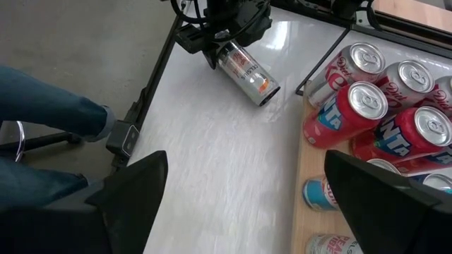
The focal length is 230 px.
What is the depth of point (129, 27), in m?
1.390
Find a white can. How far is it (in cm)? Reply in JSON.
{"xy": [323, 243], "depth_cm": 29.2}
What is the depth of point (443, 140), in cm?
27.6
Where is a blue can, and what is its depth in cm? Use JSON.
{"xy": [319, 198], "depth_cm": 30.4}
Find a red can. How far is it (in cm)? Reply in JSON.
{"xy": [350, 113], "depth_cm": 28.1}
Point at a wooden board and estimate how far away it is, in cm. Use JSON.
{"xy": [313, 221], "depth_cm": 33.8}
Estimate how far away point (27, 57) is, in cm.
123.1
